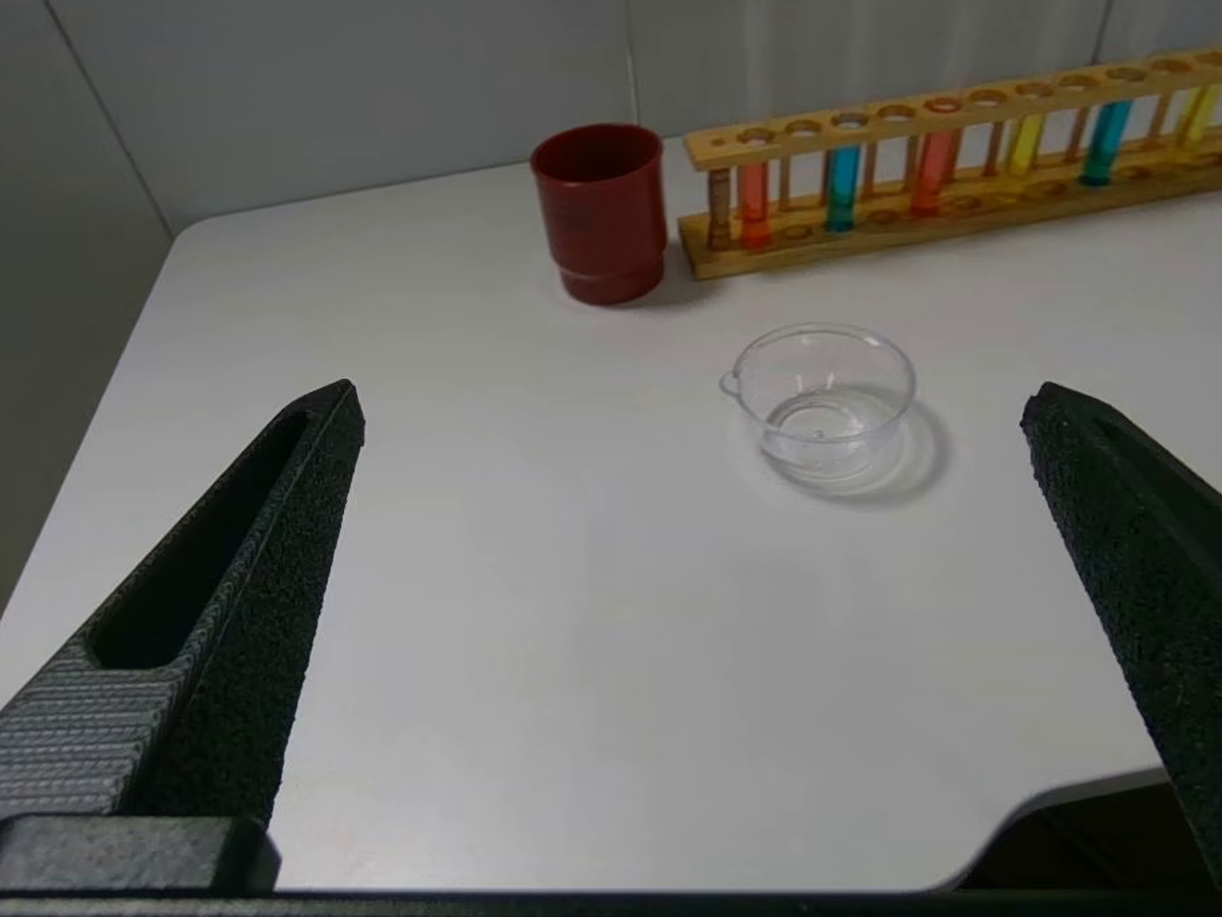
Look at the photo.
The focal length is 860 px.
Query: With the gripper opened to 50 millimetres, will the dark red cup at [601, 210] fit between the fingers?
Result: no
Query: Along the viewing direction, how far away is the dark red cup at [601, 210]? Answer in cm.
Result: 50.7 centimetres
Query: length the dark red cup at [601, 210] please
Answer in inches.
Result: 4.6 inches
